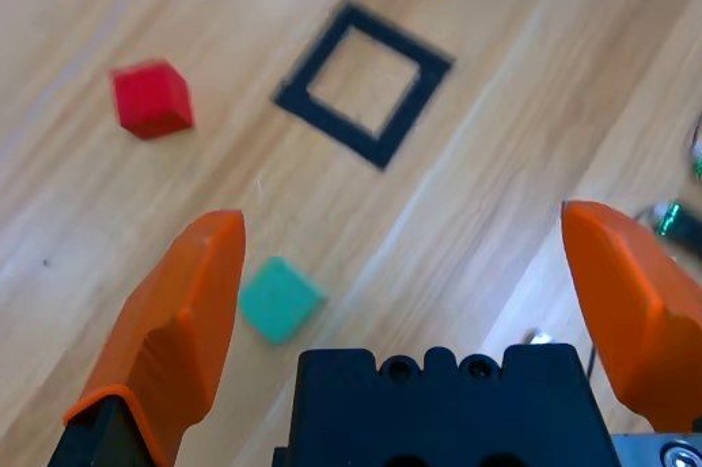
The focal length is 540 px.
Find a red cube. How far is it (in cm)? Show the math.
Location: (152, 99)
Edge pixels: (143, 64), (161, 135)
Apparent size = √((161 - 143)² + (135 - 64)²) = 73 px
Physical size ≈ 5.1 cm
Depth = focal length · physical size / apparent size = 540 · 5.1 / 73 = 37.7 cm
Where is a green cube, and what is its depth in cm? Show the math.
Location: (280, 299)
Edge pixels: (255, 326), (300, 274)
Apparent size = √((300 - 255)² + (326 - 274)²) = 69 px
Physical size ≈ 4.2 cm
Depth = focal length · physical size / apparent size = 540 · 4.2 / 69 = 32.9 cm
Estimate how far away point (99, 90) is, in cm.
41.4
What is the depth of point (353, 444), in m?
0.07
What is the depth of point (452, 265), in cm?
36.3
